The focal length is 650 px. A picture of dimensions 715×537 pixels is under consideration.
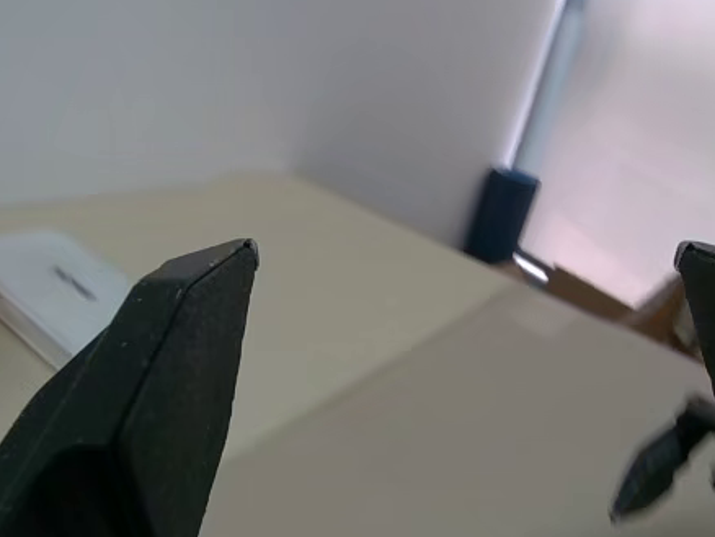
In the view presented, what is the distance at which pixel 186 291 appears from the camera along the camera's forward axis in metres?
0.078

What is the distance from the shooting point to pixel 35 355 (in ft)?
1.509

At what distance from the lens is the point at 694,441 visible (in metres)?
0.303

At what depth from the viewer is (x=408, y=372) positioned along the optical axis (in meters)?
0.555

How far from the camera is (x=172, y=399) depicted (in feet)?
0.236

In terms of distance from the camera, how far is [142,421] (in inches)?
2.57

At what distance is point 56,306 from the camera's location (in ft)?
1.546

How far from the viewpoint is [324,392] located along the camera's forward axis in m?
0.503

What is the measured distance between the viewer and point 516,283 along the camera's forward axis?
2.657 feet
